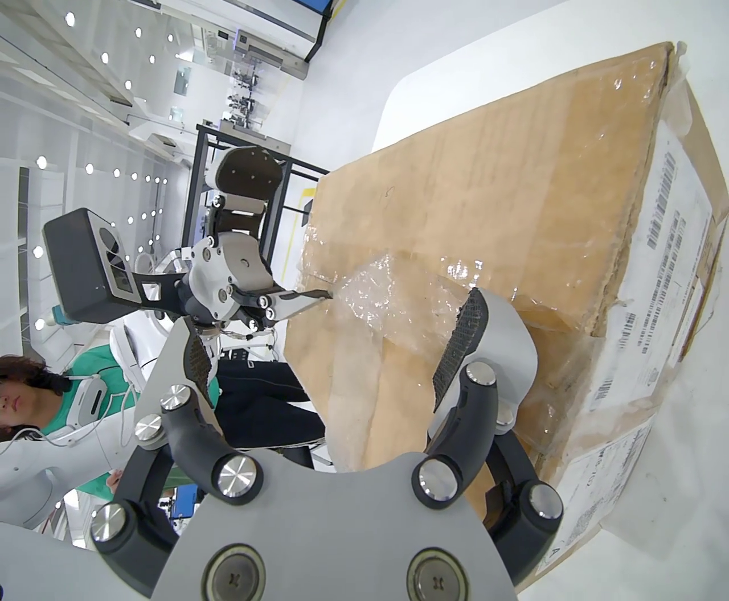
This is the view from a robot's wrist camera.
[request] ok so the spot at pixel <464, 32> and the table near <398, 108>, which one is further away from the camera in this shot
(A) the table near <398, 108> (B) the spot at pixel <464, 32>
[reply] B
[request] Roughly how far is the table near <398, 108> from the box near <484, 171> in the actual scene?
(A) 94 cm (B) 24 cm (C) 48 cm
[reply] C
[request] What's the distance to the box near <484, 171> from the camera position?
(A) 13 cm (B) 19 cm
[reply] A
